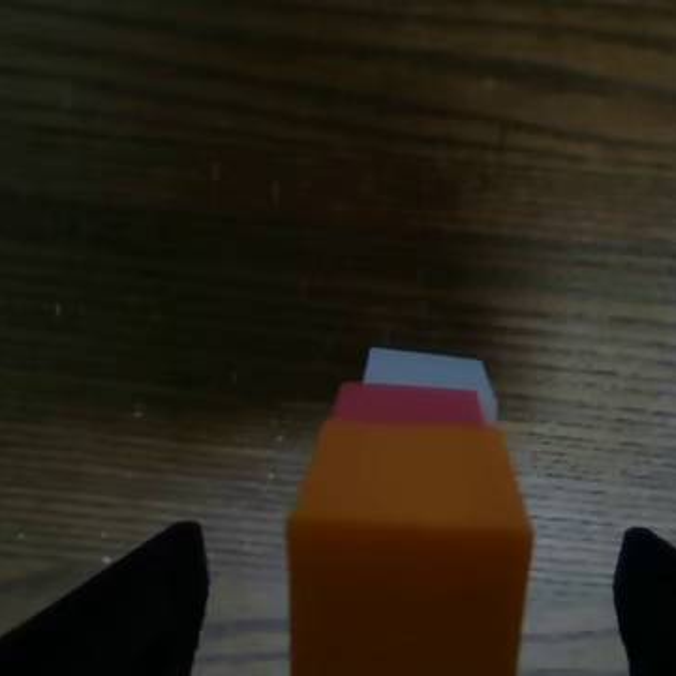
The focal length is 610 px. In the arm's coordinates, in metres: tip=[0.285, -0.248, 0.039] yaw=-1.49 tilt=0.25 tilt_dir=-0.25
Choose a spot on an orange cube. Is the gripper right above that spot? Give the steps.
Orange cube: pixel (408, 562)
Going straight down, the gripper lands at: (401, 443)
Offset right in the image ≈ 0.001 m
Offset up in the image ≈ 0.020 m (as if seen from straight overhead; perspective puts the point's pixel below the landing spot)
Image right, in the arm's axes = (cos(yaw), sin(yaw)) = (cos(-1.49), sin(-1.49)) = (0.081, -0.997)
Image up, in the arm's axes = (-sin(yaw), cos(yaw)) = (0.997, 0.081)
Move = offset right × image right + offset up × image up = 0.001 × (0.081, -0.997) + 0.020 × (0.997, 0.081) = (0.020, 0.001) m
New position = tip + move = (0.285, -0.248) + (0.020, 0.001) = (0.305, -0.247) m
Length of the move = √(0.020² + 0.001²) = 0.02002 m
Lined up (within 0.02 m)? 0.02002 ≥ 0.02, so no
